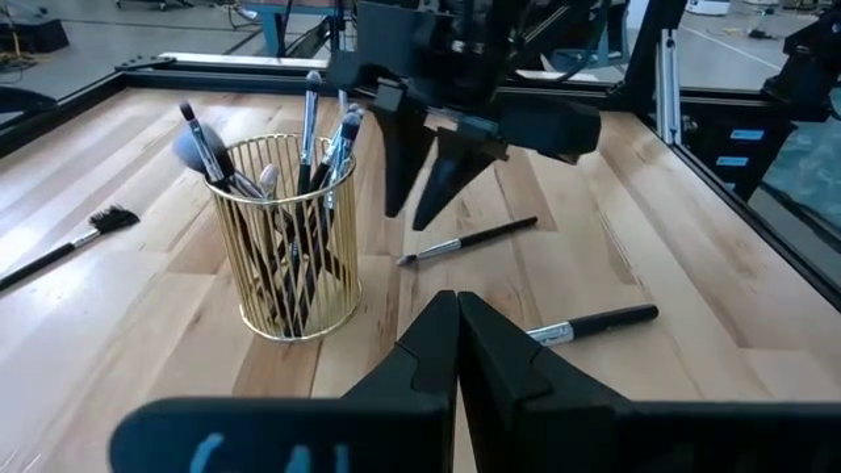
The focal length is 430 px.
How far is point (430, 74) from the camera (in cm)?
24.4
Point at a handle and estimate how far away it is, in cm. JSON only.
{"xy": [19, 275], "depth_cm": 28.5}
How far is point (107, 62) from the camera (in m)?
3.03
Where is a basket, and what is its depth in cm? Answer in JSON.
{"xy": [287, 231], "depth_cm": 21.9}
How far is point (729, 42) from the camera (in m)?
4.05
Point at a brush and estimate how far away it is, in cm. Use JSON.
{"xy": [114, 218], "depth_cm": 33.9}
